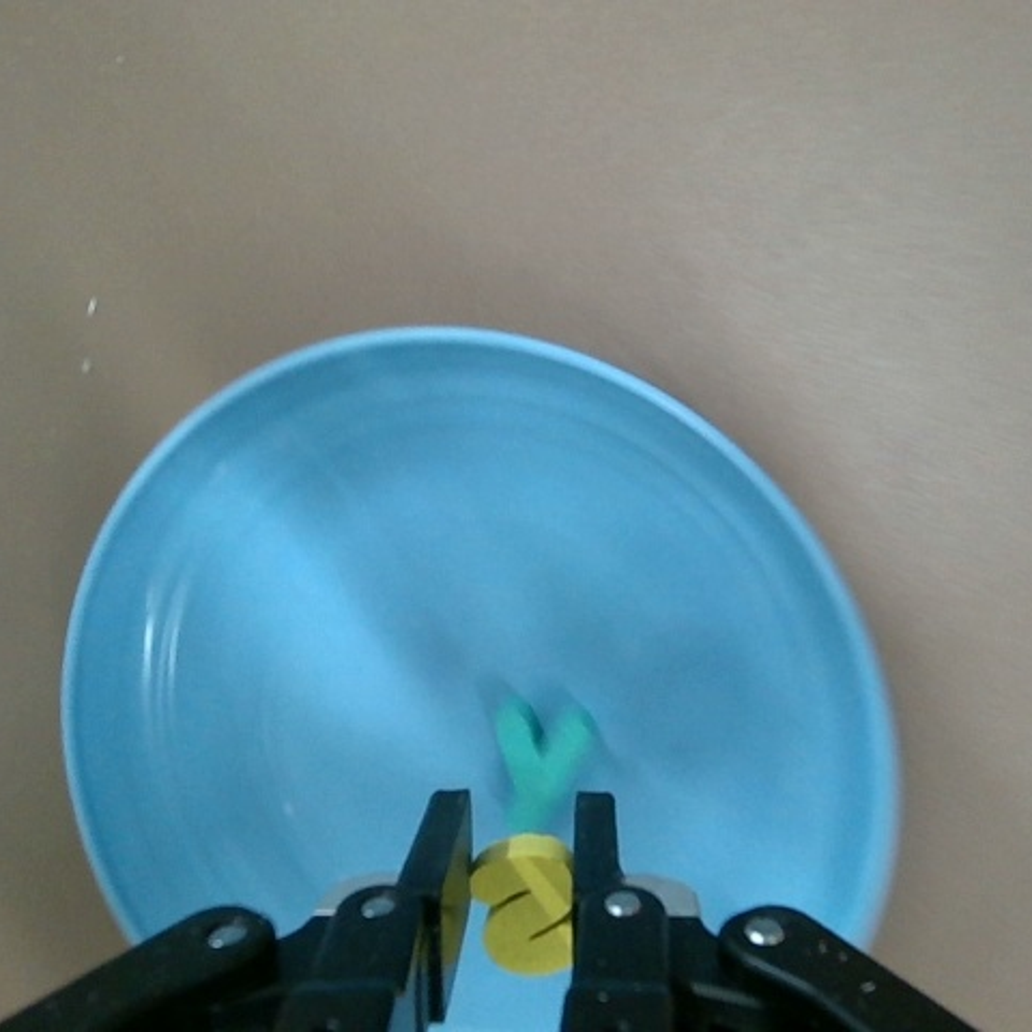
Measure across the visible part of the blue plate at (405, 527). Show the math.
Physical size ≈ 19.1 cm
Edges: (70, 631), (867, 638)
Size in pixels = √((867 - 70)² + (638 - 631)²) = 797 px
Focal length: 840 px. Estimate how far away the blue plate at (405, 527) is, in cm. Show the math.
Distance from the camera = focal length · physical size / size in pixels = 840 · 19.1 / 797 = 20.1 cm
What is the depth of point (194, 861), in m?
0.222
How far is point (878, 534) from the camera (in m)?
0.192
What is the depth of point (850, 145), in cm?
18.2
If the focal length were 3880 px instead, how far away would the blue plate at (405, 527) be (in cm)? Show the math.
Distance from the camera = focal length · physical size / size in pixels = 3880 · 19.1 / 797 = 93.0 cm
